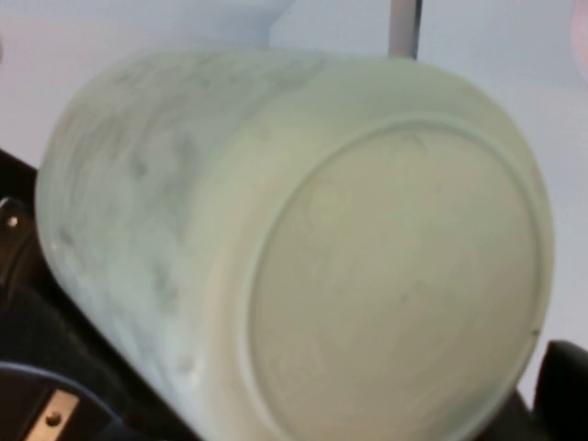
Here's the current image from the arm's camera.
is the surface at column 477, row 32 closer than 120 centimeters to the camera Yes.
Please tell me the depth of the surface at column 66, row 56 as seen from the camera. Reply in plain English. The surface at column 66, row 56 appears at a camera distance of 90.4 centimeters.
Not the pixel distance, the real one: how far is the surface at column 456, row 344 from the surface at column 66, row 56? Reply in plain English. The distance of the surface at column 456, row 344 from the surface at column 66, row 56 is about 95.5 centimeters.
